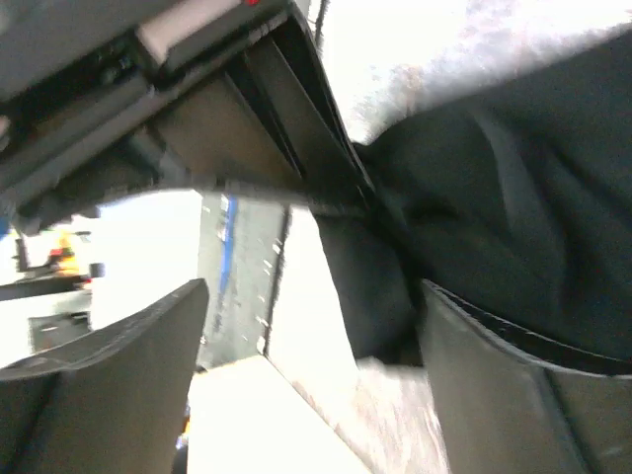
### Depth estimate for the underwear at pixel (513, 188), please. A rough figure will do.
About 5 inches.

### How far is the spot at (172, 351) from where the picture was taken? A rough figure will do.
About 4 inches.

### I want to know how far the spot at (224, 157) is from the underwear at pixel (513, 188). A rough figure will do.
About 4 inches.

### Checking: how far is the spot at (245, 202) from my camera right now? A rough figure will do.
About 10 inches.

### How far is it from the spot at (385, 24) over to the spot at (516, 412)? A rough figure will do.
About 6 inches.

